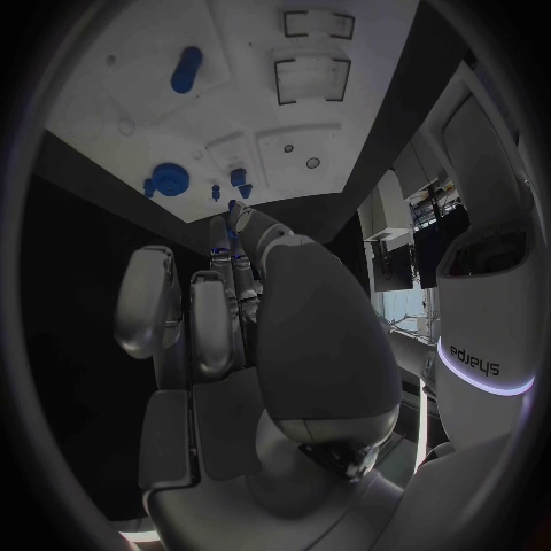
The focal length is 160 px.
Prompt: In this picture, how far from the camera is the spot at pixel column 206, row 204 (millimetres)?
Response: That's 296 millimeters.

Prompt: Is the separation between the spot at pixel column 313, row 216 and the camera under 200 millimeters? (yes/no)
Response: No

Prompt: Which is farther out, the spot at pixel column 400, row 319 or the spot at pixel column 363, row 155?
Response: The spot at pixel column 400, row 319 is the more distant one.

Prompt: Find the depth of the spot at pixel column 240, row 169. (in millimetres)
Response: Its depth is about 212 millimeters.

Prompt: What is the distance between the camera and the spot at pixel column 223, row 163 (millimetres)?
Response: It's roughly 197 millimeters from the lens.

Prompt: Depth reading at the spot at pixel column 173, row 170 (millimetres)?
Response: I'd say 178 millimeters.

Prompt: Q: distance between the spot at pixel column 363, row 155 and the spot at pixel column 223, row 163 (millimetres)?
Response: Roughly 228 millimeters.

